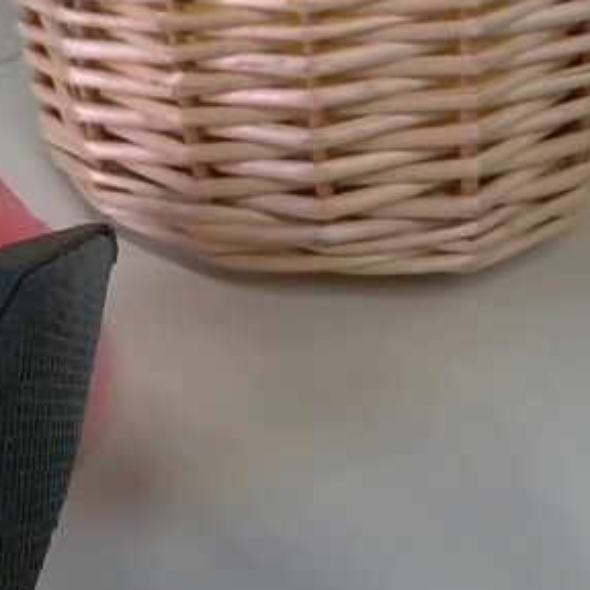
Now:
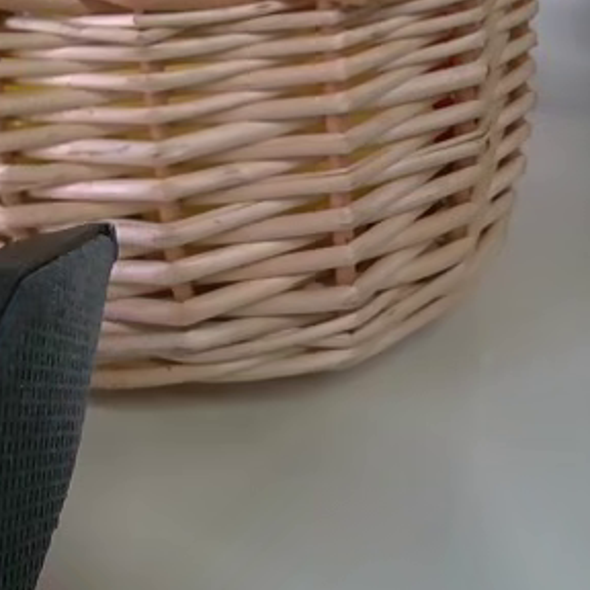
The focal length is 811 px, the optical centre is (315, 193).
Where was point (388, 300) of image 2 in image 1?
[507, 214]
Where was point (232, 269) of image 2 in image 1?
[367, 173]
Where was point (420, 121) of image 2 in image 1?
[548, 49]
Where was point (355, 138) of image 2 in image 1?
[484, 61]
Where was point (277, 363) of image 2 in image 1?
[404, 261]
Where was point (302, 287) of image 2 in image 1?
[428, 195]
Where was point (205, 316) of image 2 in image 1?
[342, 213]
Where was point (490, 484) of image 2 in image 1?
[589, 384]
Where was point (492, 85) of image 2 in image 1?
out of view
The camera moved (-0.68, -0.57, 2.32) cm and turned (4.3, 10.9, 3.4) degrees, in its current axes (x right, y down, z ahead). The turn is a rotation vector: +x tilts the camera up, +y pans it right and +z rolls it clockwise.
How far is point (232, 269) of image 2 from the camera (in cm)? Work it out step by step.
Match in image 1: (367, 173)
Lens distortion: small
With the camera's turn undone = (367, 173) rotated by (-4.3, -10.9, -3.4) degrees = (213, 236)
Parallax in y = 236 − 269 = -33 px
Pixels from centre = 236 − 193 = 43 px
Depth = (focal length × move down − pixels from centre × move ahead) ÷ parallax = (811 × (-0.57) − 43 × 2.32) ÷ (-33) = (-462.27 − 99.76) ÷ (-33) = -562.03 ÷ (-33) = 17.0 cm
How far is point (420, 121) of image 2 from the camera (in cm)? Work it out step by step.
Match in image 1: (548, 49)
Lens distortion: small
With the camera's turn undone = (548, 49) rotated by (-4.3, -10.9, -3.4) degrees = (380, 107)
Parallax in x = 380 − 420 = -40 px
Pixels from centre = 380 − 315 = 65 px
Depth = (focal length × move right − pixels from centre × move ahead) ÷ parallax = (811 × (-0.68) − 65 × 2.32) ÷ (-40) = (-551.48 − 150.8) ÷ (-40) = -702.28 ÷ (-40) = 17.6 cm
